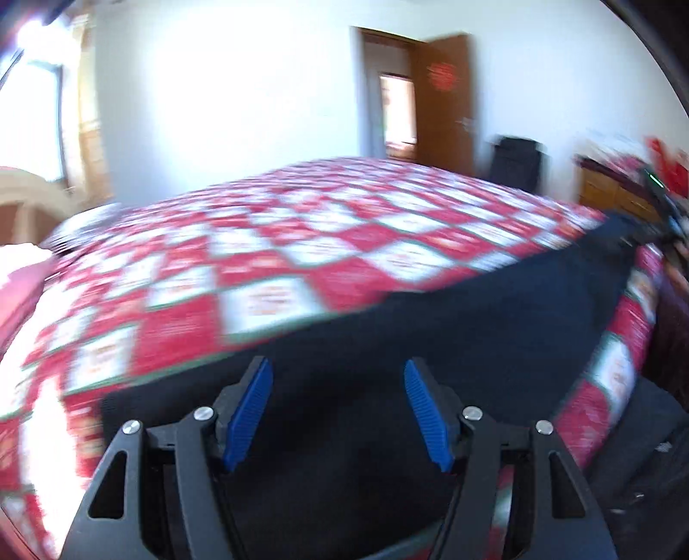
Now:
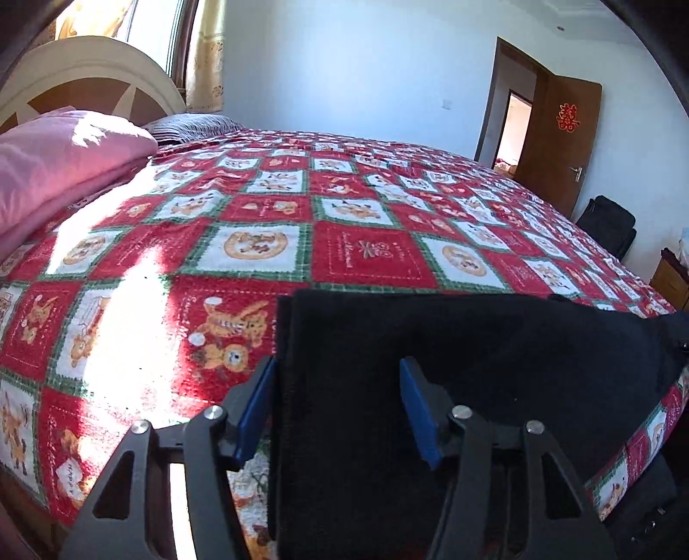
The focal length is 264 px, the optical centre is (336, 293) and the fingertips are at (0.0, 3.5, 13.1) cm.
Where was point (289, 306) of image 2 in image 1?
[102, 409]
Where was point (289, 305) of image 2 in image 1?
[102, 409]
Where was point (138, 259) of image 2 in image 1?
[40, 392]
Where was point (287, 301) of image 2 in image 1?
[102, 406]
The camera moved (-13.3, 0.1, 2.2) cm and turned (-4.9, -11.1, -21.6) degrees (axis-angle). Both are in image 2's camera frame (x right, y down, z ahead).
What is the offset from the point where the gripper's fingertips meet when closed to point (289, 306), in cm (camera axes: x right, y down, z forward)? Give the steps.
Match in image 1: (102, 409)
Lens distortion: too large to triangulate
Depth by eye ~ 14.3 cm
Right of the camera = (x - centre x) * depth / focal length = (289 - 336) * 14.3 / 264 = -2.5 cm
Down from the camera = (y - centre y) * depth / focal length = (306 - 293) * 14.3 / 264 = 0.7 cm
From the fingertips = (right, down, depth) - fingertips = (-2.5, 0.7, 14.3) - (0.0, 3.5, 13.1) = (-2.5, -2.8, 1.2) cm
Is that point where the fingertips would close? no
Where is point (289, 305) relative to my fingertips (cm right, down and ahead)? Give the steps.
Match in image 1: (102, 409)
Lens distortion: too large to triangulate
Depth by eye ~ 14.3 cm
Right of the camera = (x - centre x) * depth / focal length = (289 - 336) * 14.3 / 264 = -2.5 cm
Down from the camera = (y - centre y) * depth / focal length = (305 - 293) * 14.3 / 264 = 0.7 cm
From the fingertips = (right, down, depth) - fingertips = (-2.5, 0.7, 14.3) - (0.0, 3.5, 13.1) = (-2.5, -2.8, 1.2) cm
Is that point where the fingertips would close? no
